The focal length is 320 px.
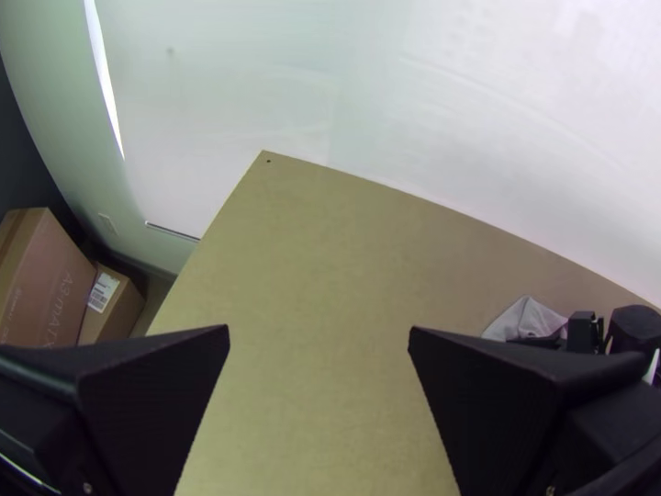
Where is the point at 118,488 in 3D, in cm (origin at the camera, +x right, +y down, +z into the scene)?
(-4.1, 4.8, 3.8)

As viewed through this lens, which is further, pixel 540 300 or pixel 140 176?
pixel 140 176

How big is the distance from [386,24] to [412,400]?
480 millimetres

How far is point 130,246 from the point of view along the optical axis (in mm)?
1084

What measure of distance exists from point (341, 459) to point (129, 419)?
310mm

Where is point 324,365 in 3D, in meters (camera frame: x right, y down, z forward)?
(-0.006, 0.135, 0.348)

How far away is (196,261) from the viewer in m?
0.400

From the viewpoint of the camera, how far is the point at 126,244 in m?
1.081

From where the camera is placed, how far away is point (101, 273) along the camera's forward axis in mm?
1023

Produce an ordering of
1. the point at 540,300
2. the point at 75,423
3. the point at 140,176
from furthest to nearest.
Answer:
the point at 140,176 > the point at 540,300 > the point at 75,423

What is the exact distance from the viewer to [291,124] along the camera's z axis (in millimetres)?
511

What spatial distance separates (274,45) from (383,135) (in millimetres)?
225

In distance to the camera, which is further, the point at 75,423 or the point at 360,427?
the point at 360,427

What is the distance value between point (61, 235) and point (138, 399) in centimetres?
111.8

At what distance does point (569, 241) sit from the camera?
519 mm

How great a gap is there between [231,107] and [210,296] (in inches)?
13.39

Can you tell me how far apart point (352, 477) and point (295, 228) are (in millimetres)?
337

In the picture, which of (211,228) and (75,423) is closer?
(75,423)

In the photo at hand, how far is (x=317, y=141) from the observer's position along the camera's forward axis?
20.81 inches

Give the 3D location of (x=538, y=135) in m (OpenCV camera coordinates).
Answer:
(0.327, -0.177, 0.397)

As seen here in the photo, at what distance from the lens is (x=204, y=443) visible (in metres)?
0.271

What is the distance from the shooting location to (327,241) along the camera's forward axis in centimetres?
45.0

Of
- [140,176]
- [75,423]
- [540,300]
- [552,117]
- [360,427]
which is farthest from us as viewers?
[140,176]
